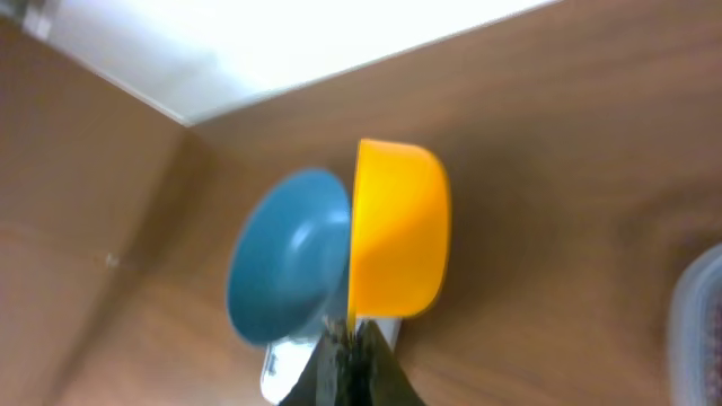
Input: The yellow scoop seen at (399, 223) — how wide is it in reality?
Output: Approx. 2.6cm
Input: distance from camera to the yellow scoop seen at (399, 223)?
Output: Approx. 9.5cm
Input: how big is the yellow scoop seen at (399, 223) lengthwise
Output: Approx. 4.9cm
